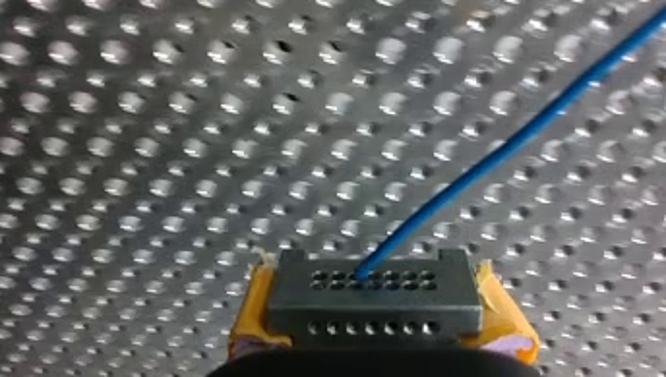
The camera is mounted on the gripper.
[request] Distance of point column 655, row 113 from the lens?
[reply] Roughly 20.2 centimeters.
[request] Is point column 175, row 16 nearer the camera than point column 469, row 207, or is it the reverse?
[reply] Point column 175, row 16.
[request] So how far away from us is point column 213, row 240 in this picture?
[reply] Roughly 26.7 centimeters.
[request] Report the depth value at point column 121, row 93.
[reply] Roughly 22.8 centimeters.
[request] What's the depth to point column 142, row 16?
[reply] Roughly 20.8 centimeters.
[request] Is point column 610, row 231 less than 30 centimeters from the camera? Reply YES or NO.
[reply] YES.
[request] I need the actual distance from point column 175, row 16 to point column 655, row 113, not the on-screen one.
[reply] Roughly 17.1 centimeters.
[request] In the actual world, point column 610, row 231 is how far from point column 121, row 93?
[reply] Roughly 20.1 centimeters.
